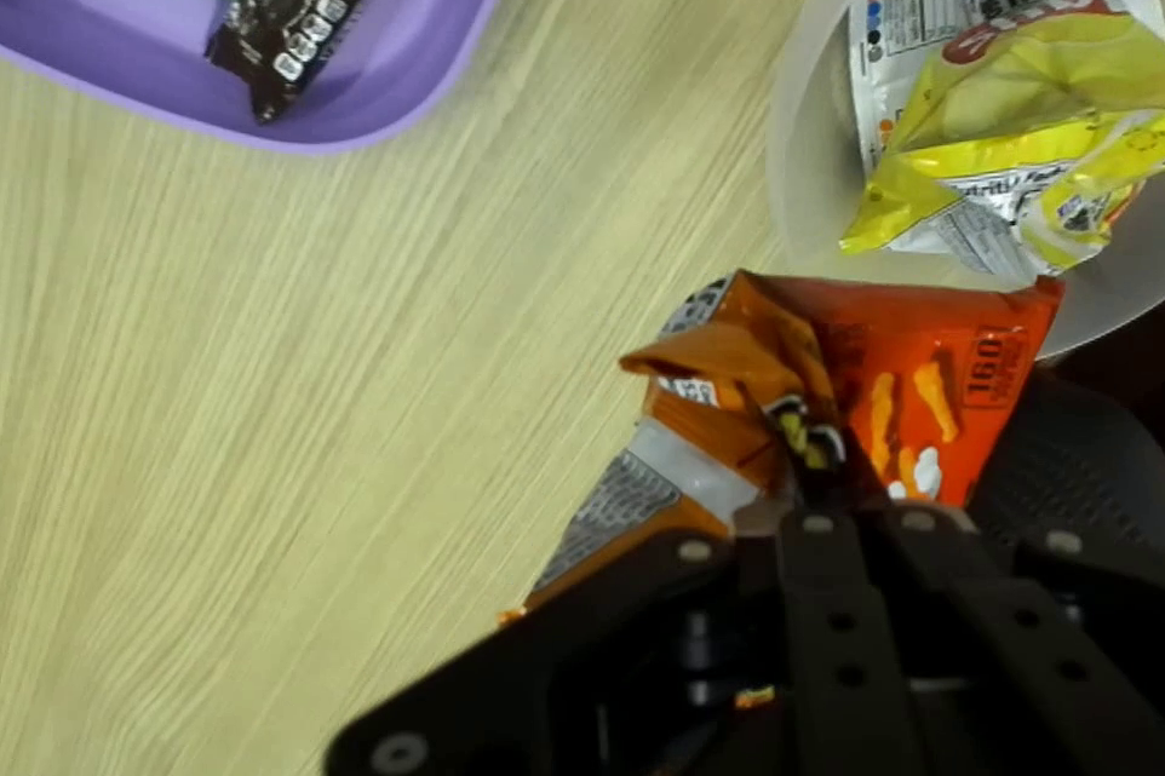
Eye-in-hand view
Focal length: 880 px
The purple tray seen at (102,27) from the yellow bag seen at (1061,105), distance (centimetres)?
30.7
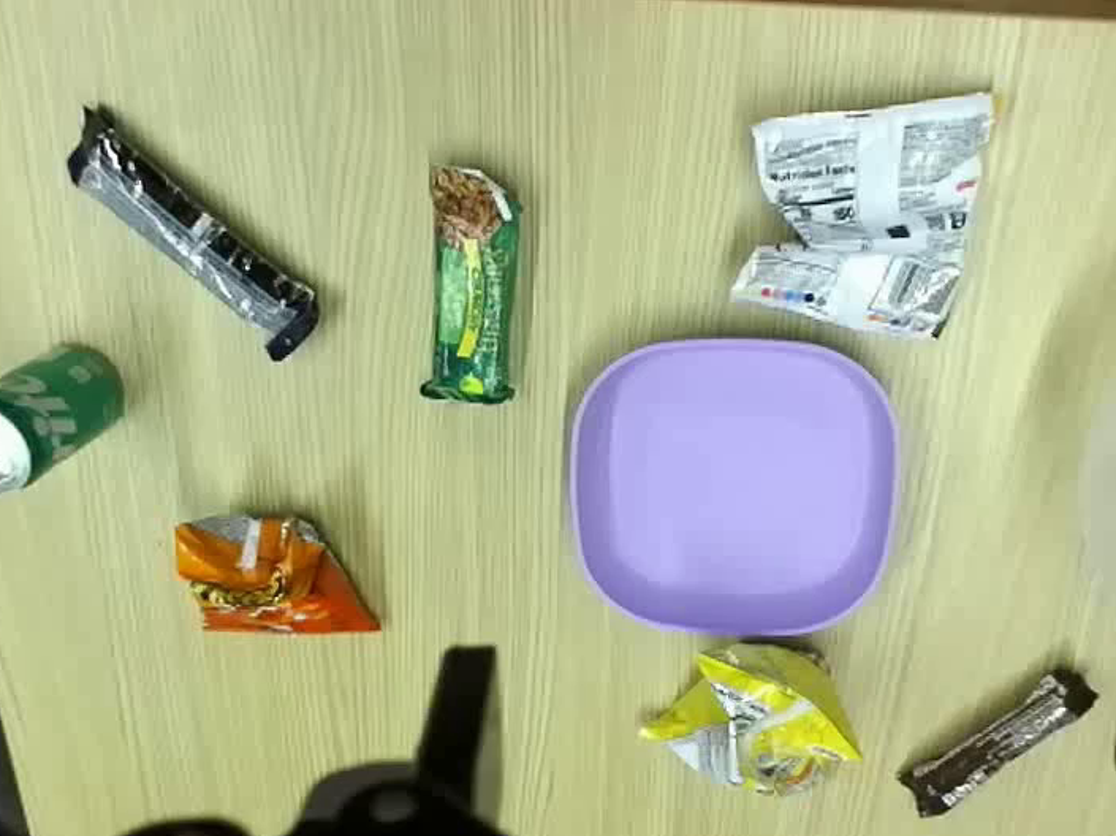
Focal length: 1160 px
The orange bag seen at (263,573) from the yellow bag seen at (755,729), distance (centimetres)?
31.1
